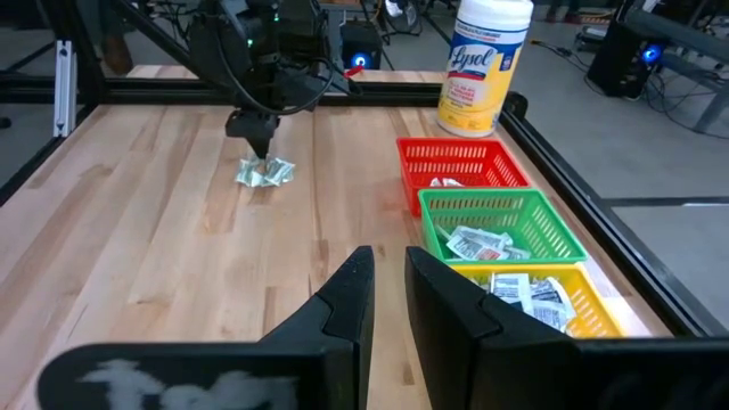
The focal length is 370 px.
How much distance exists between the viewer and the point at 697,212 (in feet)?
6.690

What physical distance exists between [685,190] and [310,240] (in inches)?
104.87

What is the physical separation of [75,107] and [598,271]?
2.689 ft

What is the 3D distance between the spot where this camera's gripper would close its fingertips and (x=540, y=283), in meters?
0.276

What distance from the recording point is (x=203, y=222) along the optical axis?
1.451 feet

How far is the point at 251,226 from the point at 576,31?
5.294 m

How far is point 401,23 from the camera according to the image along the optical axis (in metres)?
3.542

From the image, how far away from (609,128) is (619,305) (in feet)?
9.635

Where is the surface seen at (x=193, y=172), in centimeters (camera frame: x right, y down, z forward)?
(-23.8, -4.6, 51.5)

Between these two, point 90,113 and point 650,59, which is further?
point 650,59

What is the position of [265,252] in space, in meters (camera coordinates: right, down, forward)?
(-0.109, 0.052, 0.414)

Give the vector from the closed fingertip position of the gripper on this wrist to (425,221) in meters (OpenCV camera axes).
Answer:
(0.056, -0.002, 0.290)

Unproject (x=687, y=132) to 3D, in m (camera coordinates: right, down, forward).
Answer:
(2.465, -0.556, 2.795)

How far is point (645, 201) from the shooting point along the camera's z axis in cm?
209.0

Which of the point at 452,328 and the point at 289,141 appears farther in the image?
the point at 289,141

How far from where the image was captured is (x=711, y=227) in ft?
6.400

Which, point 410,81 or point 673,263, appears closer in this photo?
point 410,81

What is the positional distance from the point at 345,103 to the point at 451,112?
0.660ft

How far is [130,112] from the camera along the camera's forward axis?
62.9 centimetres

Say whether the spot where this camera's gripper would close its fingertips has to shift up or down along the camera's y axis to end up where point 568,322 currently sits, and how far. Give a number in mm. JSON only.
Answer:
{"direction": "down", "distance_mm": 81}

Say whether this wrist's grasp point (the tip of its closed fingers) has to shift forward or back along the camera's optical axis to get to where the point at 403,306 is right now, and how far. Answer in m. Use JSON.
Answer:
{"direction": "forward", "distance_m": 0.265}

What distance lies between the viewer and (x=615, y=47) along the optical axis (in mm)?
3158

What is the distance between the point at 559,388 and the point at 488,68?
59.8 cm

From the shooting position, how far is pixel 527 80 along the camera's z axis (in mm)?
3389

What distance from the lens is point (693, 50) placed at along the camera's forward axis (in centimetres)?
281.7

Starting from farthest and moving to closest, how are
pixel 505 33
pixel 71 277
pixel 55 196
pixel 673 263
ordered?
pixel 673 263, pixel 505 33, pixel 55 196, pixel 71 277

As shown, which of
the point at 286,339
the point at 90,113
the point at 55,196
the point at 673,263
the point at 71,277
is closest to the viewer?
the point at 286,339
